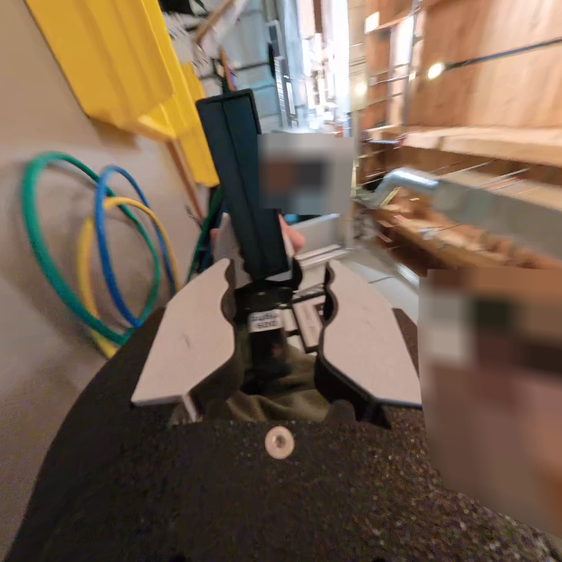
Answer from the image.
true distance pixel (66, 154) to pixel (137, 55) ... 127 mm.
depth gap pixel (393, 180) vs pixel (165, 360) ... 2810 mm.
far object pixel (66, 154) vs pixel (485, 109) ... Pixel (485, 109).
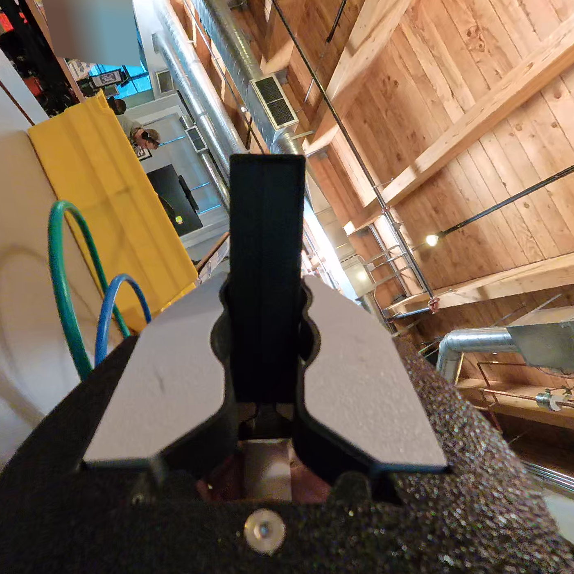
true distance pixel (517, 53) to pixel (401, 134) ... 1201 mm.
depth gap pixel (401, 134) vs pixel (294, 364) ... 3444 mm.
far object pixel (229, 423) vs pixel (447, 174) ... Pixel (447, 174).
